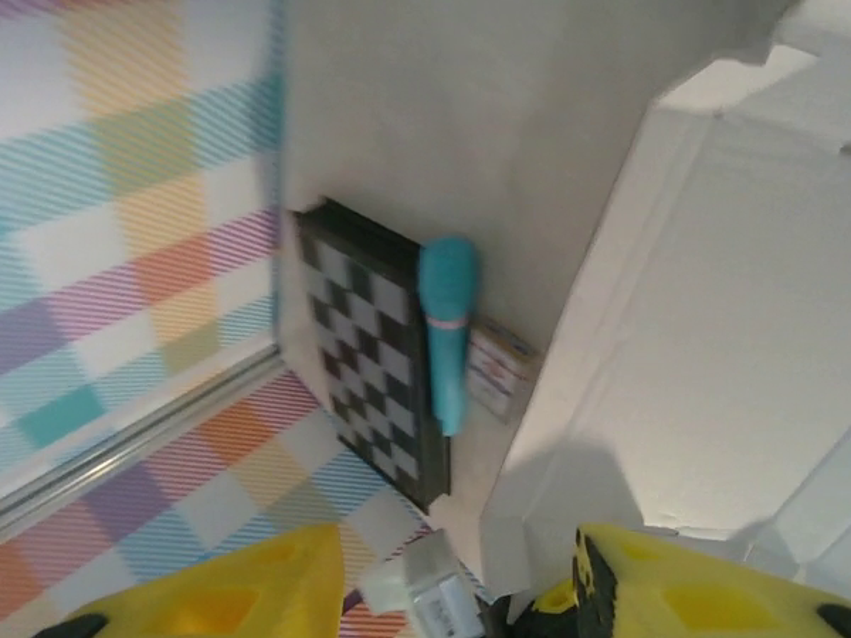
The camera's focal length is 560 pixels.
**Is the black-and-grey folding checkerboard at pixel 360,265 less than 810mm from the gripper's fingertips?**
yes

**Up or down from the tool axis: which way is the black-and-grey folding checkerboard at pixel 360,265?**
down

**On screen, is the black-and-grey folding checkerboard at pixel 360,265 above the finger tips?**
yes

